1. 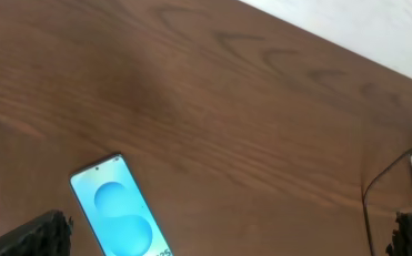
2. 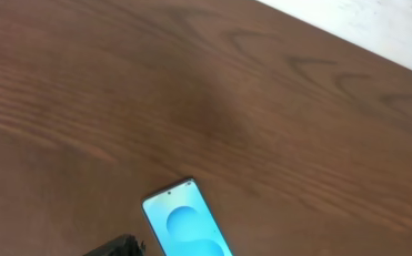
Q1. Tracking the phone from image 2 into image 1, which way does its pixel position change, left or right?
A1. Left.

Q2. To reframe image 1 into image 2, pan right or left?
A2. Left.

